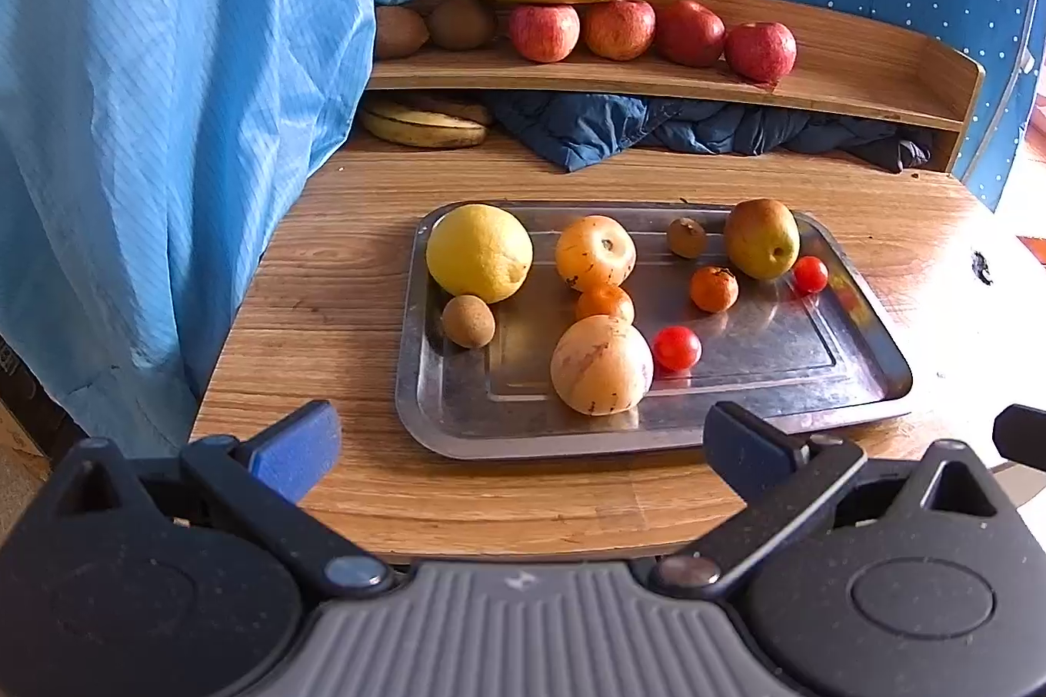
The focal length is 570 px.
Sharing only one half of the picture, right or left, which half would mostly leave out the light blue striped garment at (138, 28)? -> Right
If the light blue striped garment at (138, 28) were shoved to the left across the picture, would it head toward the edge or the middle? -> The edge
Suppose the length of the small brown fruit at (468, 319) minus the length of the lemon came out below zero. Must something have gone wrong? -> No
